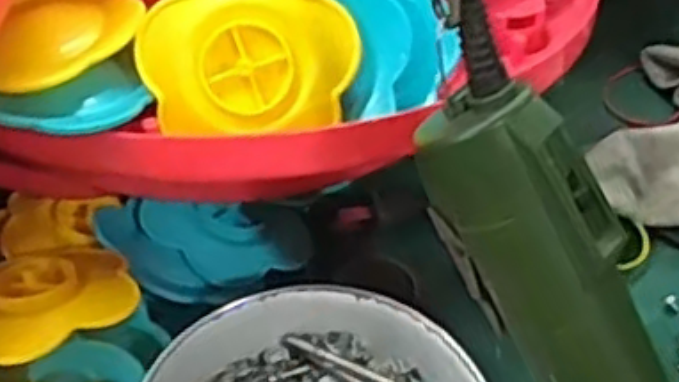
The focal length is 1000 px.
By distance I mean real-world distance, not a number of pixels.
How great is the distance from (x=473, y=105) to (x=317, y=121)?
0.292 ft

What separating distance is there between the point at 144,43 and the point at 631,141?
0.251 meters

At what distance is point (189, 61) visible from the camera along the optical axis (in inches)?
14.67

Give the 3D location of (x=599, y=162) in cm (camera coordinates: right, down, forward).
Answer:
(12.7, -1.4, 48.9)

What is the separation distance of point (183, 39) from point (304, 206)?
0.147m

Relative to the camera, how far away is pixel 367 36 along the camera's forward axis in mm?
383

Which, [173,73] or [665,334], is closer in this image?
[173,73]

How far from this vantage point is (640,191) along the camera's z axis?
49.9 centimetres

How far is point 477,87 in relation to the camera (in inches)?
11.79

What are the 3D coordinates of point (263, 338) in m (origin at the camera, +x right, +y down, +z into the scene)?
(-0.033, 0.065, 0.437)

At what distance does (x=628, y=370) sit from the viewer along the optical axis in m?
0.331

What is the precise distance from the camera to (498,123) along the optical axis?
29.9 cm

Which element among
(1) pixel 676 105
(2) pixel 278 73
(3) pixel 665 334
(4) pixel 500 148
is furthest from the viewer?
(1) pixel 676 105

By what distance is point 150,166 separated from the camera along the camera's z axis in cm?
38.7

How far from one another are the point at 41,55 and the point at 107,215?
10.1cm

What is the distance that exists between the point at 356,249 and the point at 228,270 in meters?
0.067

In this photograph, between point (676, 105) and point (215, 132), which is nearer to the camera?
point (215, 132)

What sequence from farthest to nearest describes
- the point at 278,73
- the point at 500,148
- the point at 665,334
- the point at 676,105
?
the point at 676,105 → the point at 665,334 → the point at 278,73 → the point at 500,148

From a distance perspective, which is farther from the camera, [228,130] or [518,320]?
[228,130]

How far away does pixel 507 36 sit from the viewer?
45.2 centimetres

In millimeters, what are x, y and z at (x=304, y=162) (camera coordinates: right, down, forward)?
(-13, -11, 386)

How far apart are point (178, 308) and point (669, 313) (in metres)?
0.233

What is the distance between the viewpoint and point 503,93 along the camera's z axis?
0.299 m
